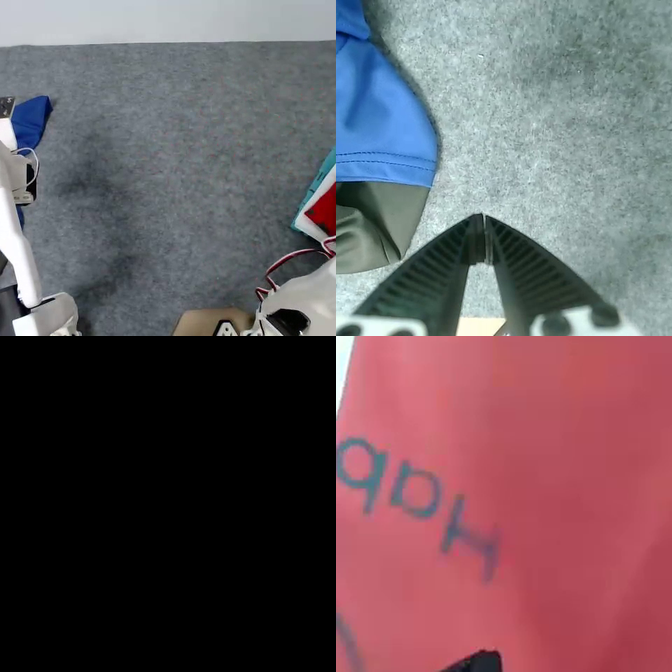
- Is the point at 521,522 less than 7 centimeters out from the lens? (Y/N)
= N.
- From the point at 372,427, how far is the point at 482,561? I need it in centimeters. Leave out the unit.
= 4.2
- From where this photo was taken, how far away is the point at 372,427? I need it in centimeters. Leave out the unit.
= 16.0
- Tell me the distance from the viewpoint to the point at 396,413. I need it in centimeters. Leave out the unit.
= 15.6
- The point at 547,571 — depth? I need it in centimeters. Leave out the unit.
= 14.9
